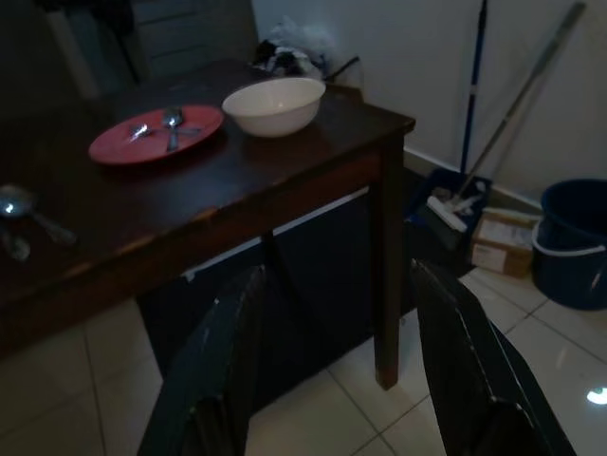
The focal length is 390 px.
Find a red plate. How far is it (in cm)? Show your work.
Location: (112, 147)
Edge pixels: (89, 151), (223, 118)
Apparent size = √((223 − 89)² + (151 − 118)²) = 138 px
Actual size ≈ 20.4 cm
Distance from the camera = focal length × actual size ÷ apparent size = 390 × 20.4 ÷ 138 = 57.7 cm
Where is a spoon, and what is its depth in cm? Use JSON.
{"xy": [17, 201], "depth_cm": 47.9}
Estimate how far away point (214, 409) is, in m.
0.07
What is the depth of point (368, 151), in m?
0.53
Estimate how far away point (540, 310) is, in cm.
108.5
